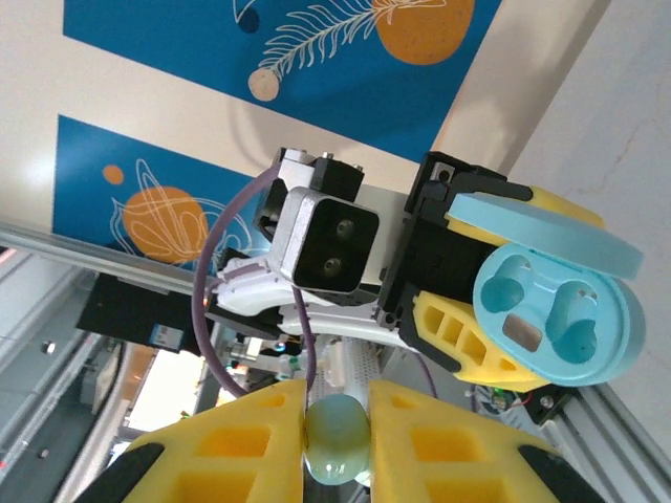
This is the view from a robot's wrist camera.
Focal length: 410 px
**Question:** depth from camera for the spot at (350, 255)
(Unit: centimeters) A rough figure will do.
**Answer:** 19 cm

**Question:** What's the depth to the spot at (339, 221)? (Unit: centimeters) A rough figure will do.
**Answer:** 18 cm

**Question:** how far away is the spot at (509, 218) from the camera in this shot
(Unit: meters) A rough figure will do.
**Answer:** 0.11 m

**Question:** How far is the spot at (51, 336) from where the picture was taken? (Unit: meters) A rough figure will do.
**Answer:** 4.85 m

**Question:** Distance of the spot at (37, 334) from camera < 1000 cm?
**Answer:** yep

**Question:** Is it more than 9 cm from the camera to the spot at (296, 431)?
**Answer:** nope

